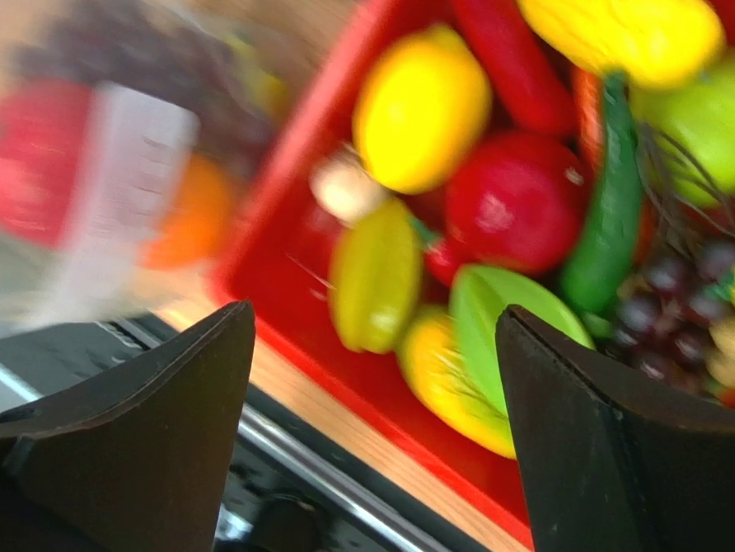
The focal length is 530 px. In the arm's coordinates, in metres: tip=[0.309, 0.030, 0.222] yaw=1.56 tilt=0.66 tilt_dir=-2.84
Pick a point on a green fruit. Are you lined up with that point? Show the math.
Green fruit: pixel (732, 115)
Where the gripper would land if lowered straight down: (445, 204)
Gap right in the image: about 0.132 m
Gap up in the image: about 0.052 m
Image right, in the arm's axes = (cos(yaw), sin(yaw)) = (cos(1.56), sin(1.56)) = (0.011, 1.000)
Image up, in the arm's axes = (-sin(yaw), cos(yaw)) = (-1.000, 0.011)
Move = gap right * image right + gap up * image up = 0.132 * (0.011, 1.000) + 0.052 * (-1.000, 0.011) = (-0.051, 0.133) m
Goal = tip + move = (0.309, 0.030) + (-0.051, 0.133) = (0.258, 0.163) m
Length of the move = sqrt((-0.051)^2 + 0.133^2) = 0.142 m
Lined up (within 0.02 m)? 0.142 >= 0.02, so no
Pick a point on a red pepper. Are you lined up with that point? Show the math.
Red pepper: pixel (535, 96)
Where the gripper would land if lowered straight down: (445, 204)
Gap right in the image: about 0.047 m
Gap up in the image: about 0.063 m
Image right, in the arm's axes = (cos(yaw), sin(yaw)) = (cos(1.56), sin(1.56)) = (0.011, 1.000)
Image up, in the arm's axes = (-sin(yaw), cos(yaw)) = (-1.000, 0.011)
Move = gap right * image right + gap up * image up = 0.047 * (0.011, 1.000) + 0.063 * (-1.000, 0.011) = (-0.062, 0.048) m
Goal = tip + move = (0.309, 0.030) + (-0.062, 0.048) = (0.247, 0.078) m
Length of the move = sqrt((-0.062)^2 + 0.048^2) = 0.078 m
Lined up (within 0.02 m)? 0.078 >= 0.02, so no
